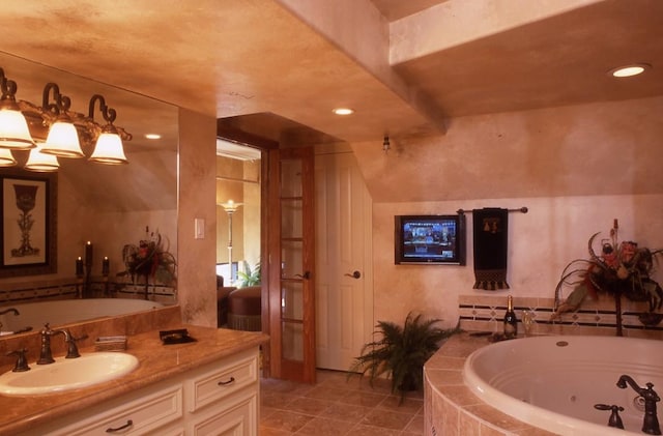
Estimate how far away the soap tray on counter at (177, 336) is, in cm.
214.1
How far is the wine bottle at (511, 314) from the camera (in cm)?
326.6
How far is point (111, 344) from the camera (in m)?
1.940
